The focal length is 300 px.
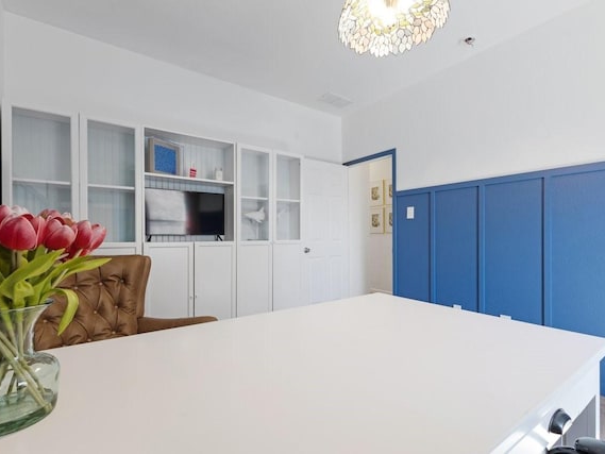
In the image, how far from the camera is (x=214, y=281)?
2895 millimetres

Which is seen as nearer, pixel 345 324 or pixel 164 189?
pixel 345 324

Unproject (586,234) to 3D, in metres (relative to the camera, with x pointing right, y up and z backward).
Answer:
(2.09, -0.05, -2.19)

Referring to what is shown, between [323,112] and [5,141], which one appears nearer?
[5,141]

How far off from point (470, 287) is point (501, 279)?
11.8 inches

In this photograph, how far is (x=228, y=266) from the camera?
299 centimetres

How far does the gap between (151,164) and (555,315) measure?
3552 millimetres

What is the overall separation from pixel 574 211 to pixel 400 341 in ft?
7.43

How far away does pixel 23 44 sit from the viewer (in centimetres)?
240

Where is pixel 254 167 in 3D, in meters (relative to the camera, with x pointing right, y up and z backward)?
(-0.55, 0.68, -3.48)

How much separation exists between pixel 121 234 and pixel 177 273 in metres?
0.60

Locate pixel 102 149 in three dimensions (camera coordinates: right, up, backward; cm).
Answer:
(-174, 68, -267)

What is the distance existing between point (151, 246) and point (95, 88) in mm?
1466

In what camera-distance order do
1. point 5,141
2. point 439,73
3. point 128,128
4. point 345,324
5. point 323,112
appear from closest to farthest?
1. point 345,324
2. point 5,141
3. point 128,128
4. point 439,73
5. point 323,112

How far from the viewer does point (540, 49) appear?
245 cm

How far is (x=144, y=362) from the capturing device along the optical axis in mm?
774

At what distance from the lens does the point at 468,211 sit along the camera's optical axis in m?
2.91

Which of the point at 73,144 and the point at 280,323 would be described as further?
the point at 73,144

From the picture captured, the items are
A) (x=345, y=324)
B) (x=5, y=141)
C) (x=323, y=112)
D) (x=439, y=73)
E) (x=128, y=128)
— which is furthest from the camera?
(x=323, y=112)

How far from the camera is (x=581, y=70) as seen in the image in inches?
88.2

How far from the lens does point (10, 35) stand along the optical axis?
2.36 meters

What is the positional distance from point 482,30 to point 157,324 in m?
3.31

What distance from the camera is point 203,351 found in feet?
2.78
